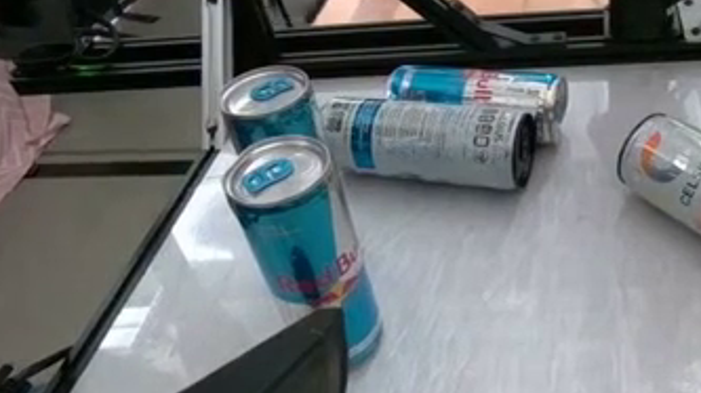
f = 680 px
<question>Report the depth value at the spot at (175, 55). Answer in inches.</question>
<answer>29.5</answer>
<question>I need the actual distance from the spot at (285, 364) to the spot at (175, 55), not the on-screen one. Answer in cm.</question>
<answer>70.5</answer>
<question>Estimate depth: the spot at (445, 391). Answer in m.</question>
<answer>0.372</answer>
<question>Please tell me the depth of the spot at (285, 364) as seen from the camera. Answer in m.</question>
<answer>0.085</answer>
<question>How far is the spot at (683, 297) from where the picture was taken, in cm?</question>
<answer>37.4</answer>
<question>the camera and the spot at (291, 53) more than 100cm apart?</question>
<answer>No</answer>
